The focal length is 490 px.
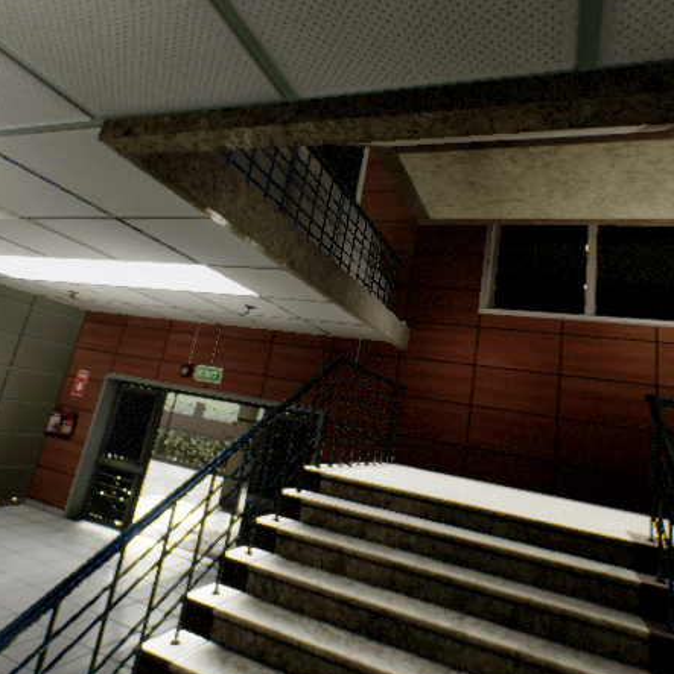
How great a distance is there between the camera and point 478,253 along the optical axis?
21.3ft

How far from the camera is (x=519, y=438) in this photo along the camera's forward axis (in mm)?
5844

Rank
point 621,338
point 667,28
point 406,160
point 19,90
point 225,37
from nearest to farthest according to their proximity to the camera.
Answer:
point 667,28, point 225,37, point 19,90, point 406,160, point 621,338

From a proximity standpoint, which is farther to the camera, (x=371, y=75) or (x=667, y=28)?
(x=371, y=75)

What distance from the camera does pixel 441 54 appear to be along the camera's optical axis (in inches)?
54.0

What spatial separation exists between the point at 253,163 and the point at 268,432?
4.77m

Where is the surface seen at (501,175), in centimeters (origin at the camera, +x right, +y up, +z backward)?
(184, 182, -519)

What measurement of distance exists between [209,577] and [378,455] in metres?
2.63

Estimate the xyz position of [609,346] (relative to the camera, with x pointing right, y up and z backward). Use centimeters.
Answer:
(322, -8, -564)

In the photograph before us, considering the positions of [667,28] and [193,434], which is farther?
[193,434]

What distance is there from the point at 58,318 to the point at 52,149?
6.96 meters

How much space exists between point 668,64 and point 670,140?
3.65 metres

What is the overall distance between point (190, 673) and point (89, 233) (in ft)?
10.3

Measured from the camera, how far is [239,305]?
5.96 meters

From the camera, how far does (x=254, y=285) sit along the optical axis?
4.80 meters

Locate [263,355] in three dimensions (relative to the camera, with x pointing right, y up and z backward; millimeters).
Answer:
(-1082, -229, -7475)

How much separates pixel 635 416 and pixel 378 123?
17.0 feet

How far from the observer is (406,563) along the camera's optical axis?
3.21 meters

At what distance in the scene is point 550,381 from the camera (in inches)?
230

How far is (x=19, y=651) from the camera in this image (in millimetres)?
4347

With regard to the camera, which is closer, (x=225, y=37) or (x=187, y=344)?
(x=225, y=37)

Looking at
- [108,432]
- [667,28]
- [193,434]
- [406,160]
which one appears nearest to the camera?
[667,28]

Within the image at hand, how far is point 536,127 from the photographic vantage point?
1497 mm
